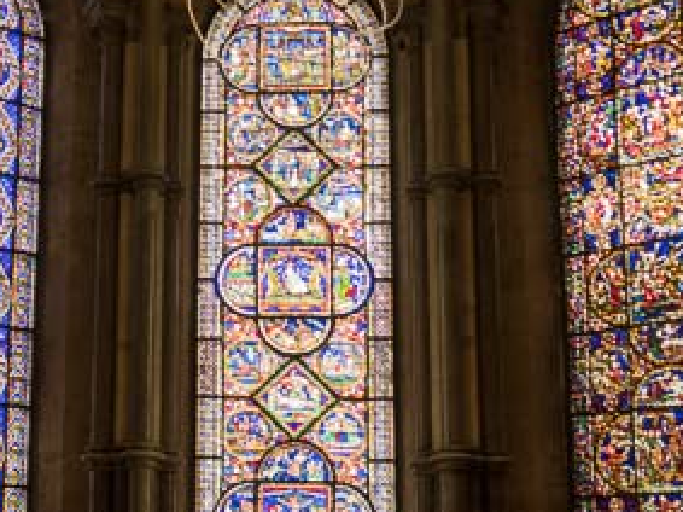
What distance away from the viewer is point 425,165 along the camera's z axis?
13488mm

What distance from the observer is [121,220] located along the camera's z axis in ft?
42.9

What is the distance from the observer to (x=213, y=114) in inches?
555

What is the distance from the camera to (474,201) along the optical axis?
43.5 feet

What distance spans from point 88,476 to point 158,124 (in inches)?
137

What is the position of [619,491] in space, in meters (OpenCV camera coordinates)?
(2.51, 2.15, 12.64)

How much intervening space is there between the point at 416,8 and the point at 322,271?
2779mm

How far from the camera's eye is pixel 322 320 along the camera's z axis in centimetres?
1353

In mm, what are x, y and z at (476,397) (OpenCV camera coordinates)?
(1236, 1306, 12718)

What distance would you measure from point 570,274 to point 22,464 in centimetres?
559

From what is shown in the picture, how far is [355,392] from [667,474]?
2.96 meters

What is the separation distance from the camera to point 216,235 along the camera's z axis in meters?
13.7

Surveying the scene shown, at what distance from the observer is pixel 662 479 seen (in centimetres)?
1243

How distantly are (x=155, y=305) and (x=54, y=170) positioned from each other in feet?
6.49

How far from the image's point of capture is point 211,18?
14.4 m

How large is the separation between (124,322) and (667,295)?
4992mm

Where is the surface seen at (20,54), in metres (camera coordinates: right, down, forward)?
(-3.29, -2.08, 13.90)

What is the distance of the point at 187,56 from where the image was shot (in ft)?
45.5
